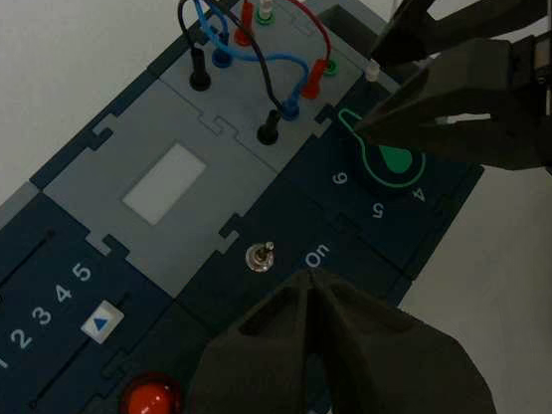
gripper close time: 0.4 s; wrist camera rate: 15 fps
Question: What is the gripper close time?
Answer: The gripper close time is 0.4 s.

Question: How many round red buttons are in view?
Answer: There is one round red button in view.

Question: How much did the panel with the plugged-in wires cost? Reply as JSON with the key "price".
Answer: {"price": "can't tell from the photo"}

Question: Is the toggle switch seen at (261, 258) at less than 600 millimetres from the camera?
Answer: yep

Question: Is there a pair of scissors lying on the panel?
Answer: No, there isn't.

